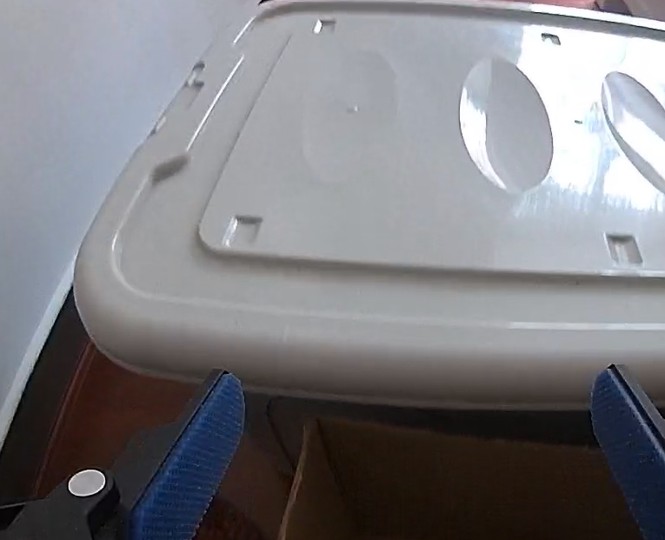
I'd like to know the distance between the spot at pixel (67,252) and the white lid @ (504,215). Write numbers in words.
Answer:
Five hundred seventy-three millimetres
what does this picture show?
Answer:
a pale plastic lid with oval dents and a raised panel sits near a wall, with an open cardboard box and two blue gripper fingers in front of it.
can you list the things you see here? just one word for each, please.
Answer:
lid, box, gripper, wall, floor
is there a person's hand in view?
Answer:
no, there isn't
